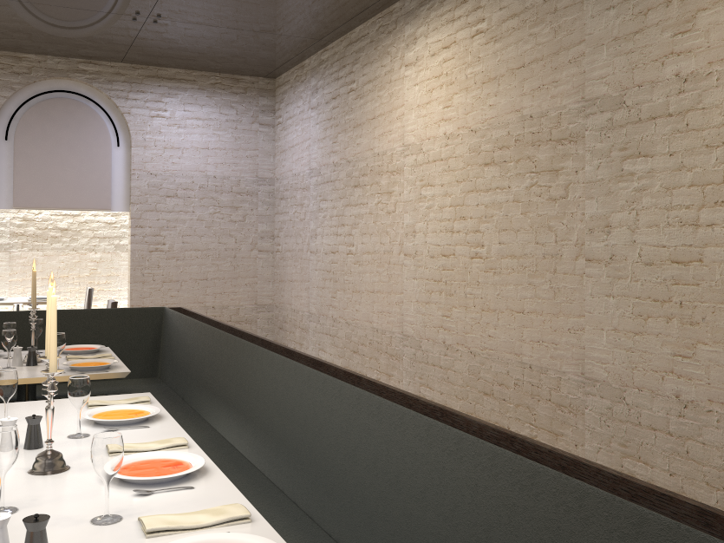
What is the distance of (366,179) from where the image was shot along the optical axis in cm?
799

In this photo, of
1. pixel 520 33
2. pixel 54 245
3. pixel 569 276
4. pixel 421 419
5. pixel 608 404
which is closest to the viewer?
pixel 421 419

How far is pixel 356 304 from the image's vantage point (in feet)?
27.0

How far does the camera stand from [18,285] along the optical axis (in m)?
10.9

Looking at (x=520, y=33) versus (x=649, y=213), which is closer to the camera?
(x=649, y=213)

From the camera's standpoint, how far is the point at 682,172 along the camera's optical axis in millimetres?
4165

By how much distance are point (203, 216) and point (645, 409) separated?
7250mm

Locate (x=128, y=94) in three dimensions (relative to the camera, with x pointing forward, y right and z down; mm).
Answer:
(9983, -3043, -2304)

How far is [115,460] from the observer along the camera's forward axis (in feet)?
6.85

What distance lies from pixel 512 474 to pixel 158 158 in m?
9.05

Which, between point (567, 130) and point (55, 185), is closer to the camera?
point (567, 130)

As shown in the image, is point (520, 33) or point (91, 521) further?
point (520, 33)

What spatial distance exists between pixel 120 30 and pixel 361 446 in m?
7.11

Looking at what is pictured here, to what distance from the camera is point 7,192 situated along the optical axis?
31.4 ft

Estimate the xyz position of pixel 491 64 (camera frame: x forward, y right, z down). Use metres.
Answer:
(5.85, 1.00, -1.60)

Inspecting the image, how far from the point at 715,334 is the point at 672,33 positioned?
1.67m

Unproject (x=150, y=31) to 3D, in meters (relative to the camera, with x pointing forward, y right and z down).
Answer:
(8.43, -2.34, -2.65)

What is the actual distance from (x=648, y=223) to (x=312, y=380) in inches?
92.7

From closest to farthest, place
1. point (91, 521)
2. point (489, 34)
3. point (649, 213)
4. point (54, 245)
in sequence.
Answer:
point (91, 521) < point (649, 213) < point (489, 34) < point (54, 245)

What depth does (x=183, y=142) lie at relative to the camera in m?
10.3

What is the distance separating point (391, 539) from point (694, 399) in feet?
7.89

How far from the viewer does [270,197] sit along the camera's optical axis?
10.8 metres

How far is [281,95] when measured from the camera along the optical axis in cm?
1055
